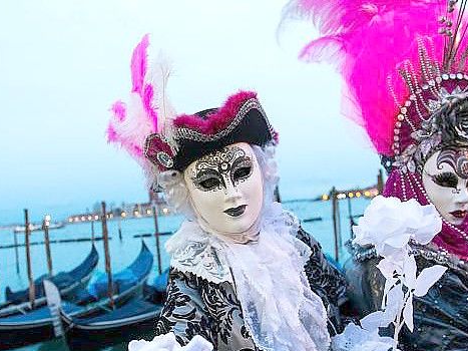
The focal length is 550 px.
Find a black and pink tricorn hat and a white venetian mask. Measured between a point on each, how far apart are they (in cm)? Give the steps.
Black and pink tricorn hat: pixel (210, 132), depth ≈ 139.1 cm
White venetian mask: pixel (226, 189), depth ≈ 139.2 cm
Difference across the image ≈ 14.6 cm
Depth difference = 139.2 − 139.1 = 0.1 cm
Straight-line distance = √(difference across the image² + depth difference²) = √(14.6² + 0.1²) = 14.6 cm
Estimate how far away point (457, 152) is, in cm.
146.5
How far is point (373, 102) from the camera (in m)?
1.612
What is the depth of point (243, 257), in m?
1.413
